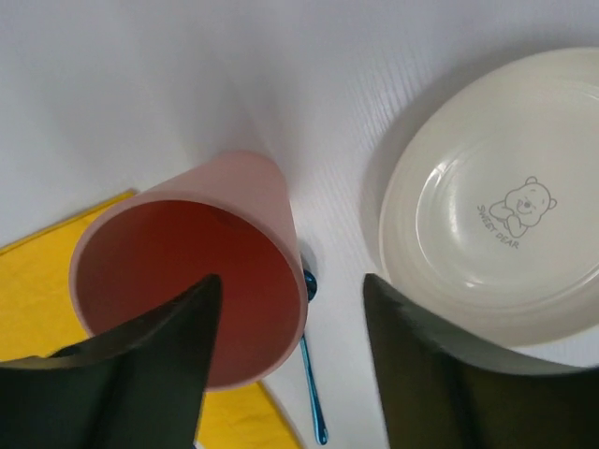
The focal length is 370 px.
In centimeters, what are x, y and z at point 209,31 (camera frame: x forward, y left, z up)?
(20.6, 5.1, 11.2)

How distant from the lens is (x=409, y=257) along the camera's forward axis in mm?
264

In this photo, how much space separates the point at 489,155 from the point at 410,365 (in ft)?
0.60

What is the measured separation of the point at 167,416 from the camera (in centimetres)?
8.9

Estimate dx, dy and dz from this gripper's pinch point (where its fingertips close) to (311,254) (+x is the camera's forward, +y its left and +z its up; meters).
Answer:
(0.116, -0.012, 0.001)

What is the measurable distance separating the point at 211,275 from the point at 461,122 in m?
0.17

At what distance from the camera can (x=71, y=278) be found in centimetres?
13.0

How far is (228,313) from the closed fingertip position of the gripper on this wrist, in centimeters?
4.8

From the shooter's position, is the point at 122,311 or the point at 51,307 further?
the point at 51,307

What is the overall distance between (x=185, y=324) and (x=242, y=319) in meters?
0.07

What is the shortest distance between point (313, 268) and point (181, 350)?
17.6 cm

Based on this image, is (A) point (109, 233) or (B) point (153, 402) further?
(A) point (109, 233)

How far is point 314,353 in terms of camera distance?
0.991ft

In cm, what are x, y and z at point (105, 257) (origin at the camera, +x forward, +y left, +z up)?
(14.4, 7.7, -1.2)

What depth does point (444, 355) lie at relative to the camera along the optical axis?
0.232 feet

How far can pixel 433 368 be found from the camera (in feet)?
0.25

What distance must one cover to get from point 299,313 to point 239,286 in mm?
72

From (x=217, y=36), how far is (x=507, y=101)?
17.2 cm

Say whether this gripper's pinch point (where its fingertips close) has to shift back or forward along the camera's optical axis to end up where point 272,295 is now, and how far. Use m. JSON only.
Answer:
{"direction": "forward", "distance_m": 0.032}

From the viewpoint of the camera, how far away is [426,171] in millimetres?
229

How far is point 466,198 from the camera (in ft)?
0.79

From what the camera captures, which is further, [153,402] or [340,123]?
[340,123]

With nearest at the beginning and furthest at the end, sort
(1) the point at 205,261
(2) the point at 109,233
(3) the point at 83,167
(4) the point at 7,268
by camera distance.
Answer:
1. (2) the point at 109,233
2. (1) the point at 205,261
3. (3) the point at 83,167
4. (4) the point at 7,268

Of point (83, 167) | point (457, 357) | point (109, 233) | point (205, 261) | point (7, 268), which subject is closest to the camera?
point (457, 357)

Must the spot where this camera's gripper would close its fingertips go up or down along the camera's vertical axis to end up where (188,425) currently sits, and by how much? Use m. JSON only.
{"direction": "down", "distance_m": 0.038}

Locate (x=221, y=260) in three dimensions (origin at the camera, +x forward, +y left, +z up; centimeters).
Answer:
(22.2, 4.7, -2.0)

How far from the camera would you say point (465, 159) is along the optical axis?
0.23 meters
